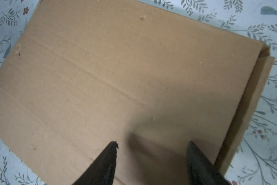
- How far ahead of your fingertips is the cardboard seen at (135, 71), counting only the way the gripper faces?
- Projected onto the approach axis, the distance from the fingertips to the cardboard seen at (135, 71) comes to 4.8 cm.
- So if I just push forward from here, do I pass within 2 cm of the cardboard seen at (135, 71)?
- no
